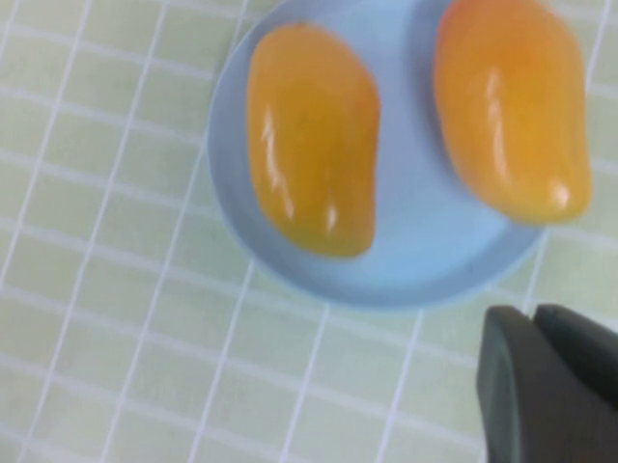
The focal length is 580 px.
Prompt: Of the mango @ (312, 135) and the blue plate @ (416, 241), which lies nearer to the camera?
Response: The mango.

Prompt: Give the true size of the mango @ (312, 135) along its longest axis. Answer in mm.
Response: 109 mm.

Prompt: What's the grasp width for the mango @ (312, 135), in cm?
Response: 6 cm.

